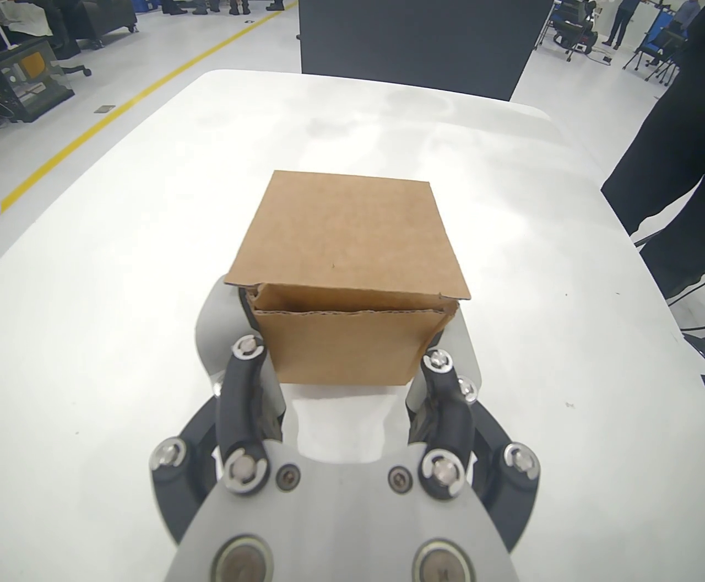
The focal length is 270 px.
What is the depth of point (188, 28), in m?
3.093
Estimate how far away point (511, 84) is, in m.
0.830
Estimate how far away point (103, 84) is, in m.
2.019
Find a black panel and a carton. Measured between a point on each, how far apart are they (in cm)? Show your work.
Black panel: pixel (407, 44), depth ≈ 78.8 cm
Carton: pixel (347, 242), depth ≈ 9.8 cm
Gap in the image plane ≈ 79.9 cm
Depth gap = 78.8 − 9.8 = 69.0 cm
Distance = √(gap in the image plane² + depth gap²) = √(79.9² + 69.0²) = 105.6 cm
